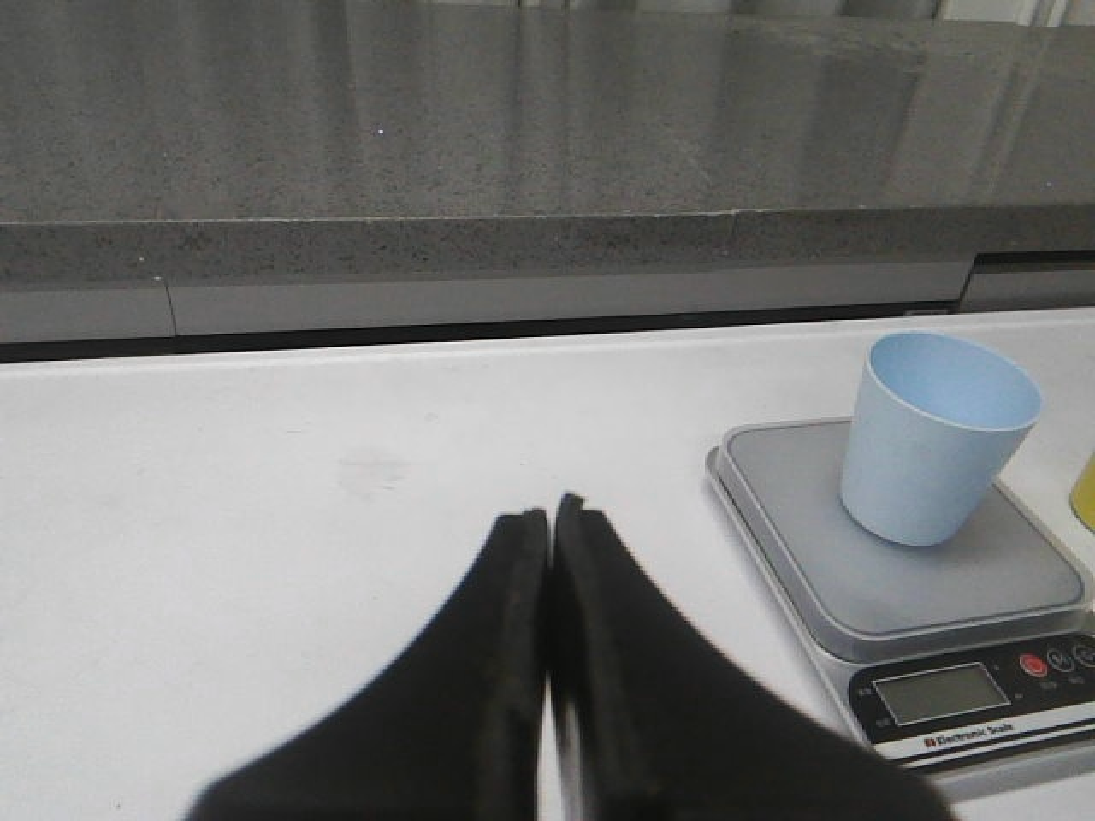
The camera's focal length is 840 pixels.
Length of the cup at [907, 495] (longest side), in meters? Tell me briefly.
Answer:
Along its longest axis, the cup at [907, 495] measures 0.101 m.
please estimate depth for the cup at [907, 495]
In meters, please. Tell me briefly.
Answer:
The cup at [907, 495] lies at roughly 0.385 m from the camera.
